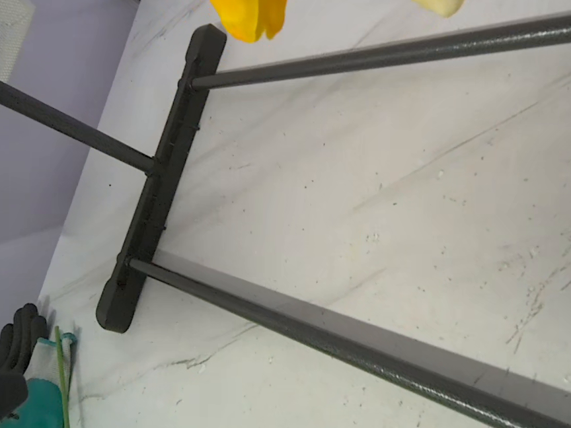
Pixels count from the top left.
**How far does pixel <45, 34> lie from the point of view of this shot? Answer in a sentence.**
Pixel <45, 34> lies at roughly 683 mm from the camera.

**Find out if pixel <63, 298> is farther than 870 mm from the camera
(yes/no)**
no

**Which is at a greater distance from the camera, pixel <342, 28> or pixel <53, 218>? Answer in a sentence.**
Of pixel <342, 28> and pixel <53, 218>, the camera is farther from pixel <53, 218>.

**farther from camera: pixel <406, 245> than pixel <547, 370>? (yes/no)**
yes

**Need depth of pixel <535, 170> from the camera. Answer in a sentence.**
From the lens, pixel <535, 170> is about 228 mm away.

